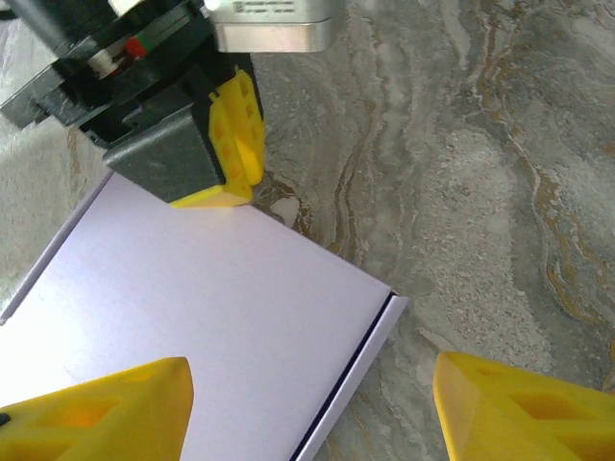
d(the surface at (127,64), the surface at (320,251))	11.5 cm
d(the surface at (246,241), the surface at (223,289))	2.8 cm
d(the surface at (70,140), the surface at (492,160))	32.8 cm
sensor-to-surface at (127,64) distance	13.1 cm
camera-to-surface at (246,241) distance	20.3 cm
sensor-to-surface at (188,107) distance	14.7 cm
